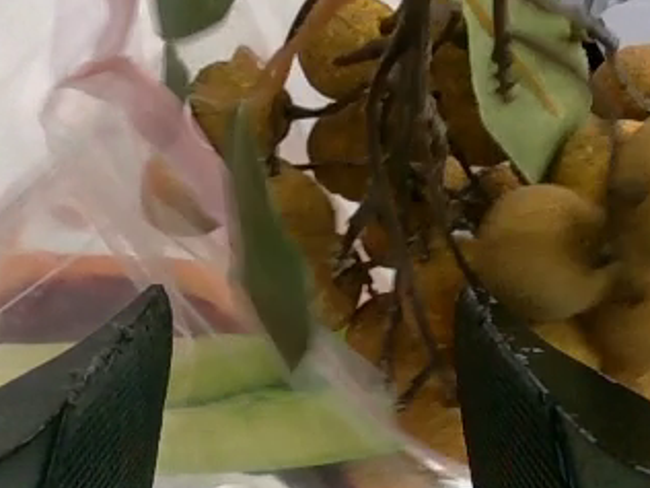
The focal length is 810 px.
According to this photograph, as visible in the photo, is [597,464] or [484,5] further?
[484,5]

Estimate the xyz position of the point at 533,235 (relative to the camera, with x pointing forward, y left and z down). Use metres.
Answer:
(0.140, -0.037, -0.002)

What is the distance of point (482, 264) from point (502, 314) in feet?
0.059

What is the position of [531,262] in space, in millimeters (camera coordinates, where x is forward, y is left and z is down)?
(140, -36, 3)

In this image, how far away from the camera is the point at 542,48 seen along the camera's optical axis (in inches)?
5.85

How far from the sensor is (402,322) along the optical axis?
15.7 cm

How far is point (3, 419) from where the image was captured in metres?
0.086

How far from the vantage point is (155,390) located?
131 millimetres

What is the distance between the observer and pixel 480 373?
0.413ft

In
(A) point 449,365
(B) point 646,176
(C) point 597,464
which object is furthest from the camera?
(A) point 449,365

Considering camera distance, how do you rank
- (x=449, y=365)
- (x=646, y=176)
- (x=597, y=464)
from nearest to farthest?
(x=597, y=464) → (x=646, y=176) → (x=449, y=365)

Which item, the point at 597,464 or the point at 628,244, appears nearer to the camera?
the point at 597,464

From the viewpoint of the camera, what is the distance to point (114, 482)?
106mm

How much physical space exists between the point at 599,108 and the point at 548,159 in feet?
0.066

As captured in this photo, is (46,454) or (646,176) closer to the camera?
(46,454)

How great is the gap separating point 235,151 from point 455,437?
7.2 cm

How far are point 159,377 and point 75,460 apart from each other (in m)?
0.044

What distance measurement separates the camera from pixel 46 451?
3.21 inches

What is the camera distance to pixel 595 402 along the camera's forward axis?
0.300 feet

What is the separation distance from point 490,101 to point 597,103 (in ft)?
0.095

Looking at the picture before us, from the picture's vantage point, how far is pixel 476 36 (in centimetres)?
14.2

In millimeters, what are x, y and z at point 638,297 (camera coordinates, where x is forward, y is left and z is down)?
(143, -56, 9)

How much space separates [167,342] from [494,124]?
0.234 ft
